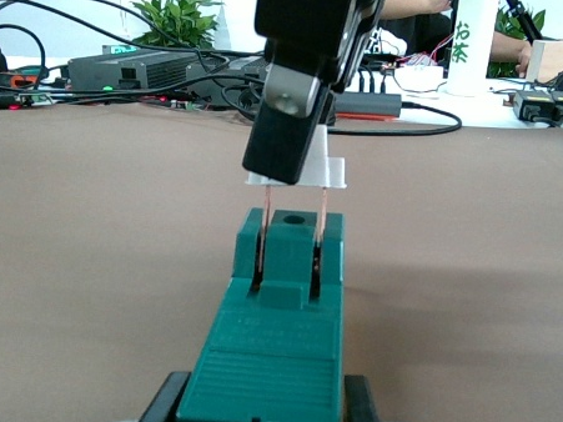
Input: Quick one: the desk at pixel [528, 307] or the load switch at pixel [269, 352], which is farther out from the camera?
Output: Probably the desk.
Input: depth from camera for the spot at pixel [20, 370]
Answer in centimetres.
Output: It's about 18.6 cm away.
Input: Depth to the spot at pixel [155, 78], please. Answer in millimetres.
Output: Roughly 735 mm.
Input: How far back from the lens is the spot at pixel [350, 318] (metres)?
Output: About 0.218 m.
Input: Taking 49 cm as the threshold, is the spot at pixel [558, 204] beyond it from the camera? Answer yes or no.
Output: No
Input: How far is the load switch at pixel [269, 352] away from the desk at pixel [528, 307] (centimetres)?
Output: Around 14.7 cm.
